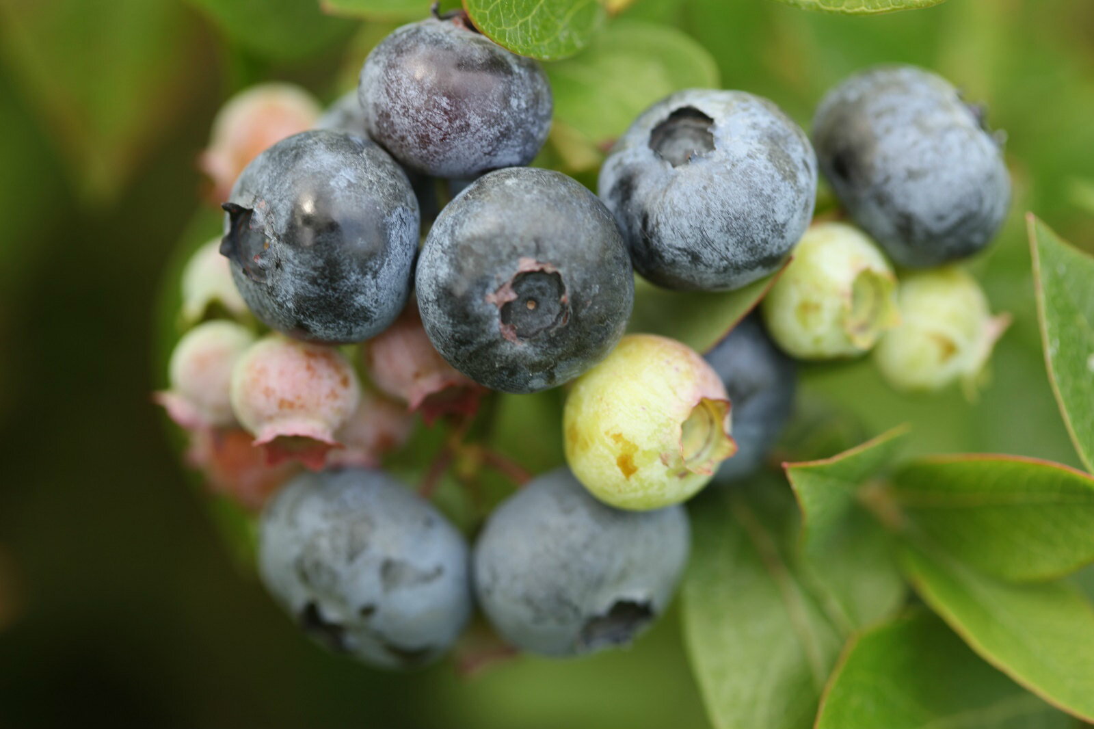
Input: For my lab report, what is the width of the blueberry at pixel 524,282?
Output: 1.4 cm
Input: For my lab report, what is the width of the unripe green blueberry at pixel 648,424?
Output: 1.2 cm
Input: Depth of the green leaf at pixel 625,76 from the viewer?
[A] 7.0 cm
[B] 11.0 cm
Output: B
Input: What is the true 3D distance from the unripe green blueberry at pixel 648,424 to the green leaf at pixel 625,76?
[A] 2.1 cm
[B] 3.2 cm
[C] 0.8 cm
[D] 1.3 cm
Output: B
